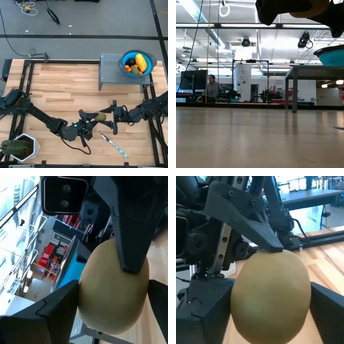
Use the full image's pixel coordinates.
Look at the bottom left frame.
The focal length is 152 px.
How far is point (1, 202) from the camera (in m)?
4.03
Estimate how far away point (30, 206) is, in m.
5.17
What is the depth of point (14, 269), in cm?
530.3
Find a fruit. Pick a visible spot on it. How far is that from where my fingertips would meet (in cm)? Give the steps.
Where the fingertips would meet: at (114, 287), depth ≈ 11.0 cm
Fruit: at (110, 288), depth ≈ 9.2 cm
Forward = object depth − fingertip depth = 9.2 − 11.0 = -1.8 cm
Right of the fingertips ≈ -0.4 cm
Down from the fingertips ≈ -0.3 cm
Straight-line distance = √(forward² + right² + down²) = √((-1.8)² + (-0.4)² + (-0.3)²) = 1.9 cm
